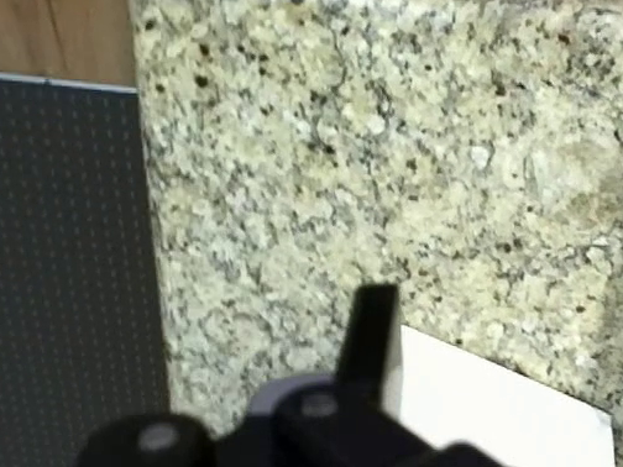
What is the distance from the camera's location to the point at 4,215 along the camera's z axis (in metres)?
1.55

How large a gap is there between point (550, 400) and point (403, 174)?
0.17 metres

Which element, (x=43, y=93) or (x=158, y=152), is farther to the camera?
(x=43, y=93)

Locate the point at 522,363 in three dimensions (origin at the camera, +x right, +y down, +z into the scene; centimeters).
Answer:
(12.3, 7.7, 52.0)

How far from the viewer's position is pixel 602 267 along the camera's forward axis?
18.71 inches

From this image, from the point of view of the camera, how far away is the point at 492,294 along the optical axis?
497mm

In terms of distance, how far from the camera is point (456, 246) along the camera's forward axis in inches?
19.05

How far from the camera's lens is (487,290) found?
1.627 feet

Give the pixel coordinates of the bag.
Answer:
(509, 412)

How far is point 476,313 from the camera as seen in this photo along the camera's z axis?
505 mm

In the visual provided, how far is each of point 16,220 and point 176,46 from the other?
46.32 inches

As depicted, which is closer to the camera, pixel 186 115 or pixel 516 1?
pixel 516 1

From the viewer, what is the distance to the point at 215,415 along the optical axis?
57.6 cm

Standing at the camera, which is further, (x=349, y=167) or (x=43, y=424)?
(x=43, y=424)

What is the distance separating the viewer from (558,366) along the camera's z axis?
0.52 m

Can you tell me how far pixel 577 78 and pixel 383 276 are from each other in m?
0.15

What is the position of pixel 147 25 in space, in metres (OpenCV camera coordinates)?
(-0.074, -0.098, 0.447)

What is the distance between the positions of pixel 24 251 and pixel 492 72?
128.0 cm
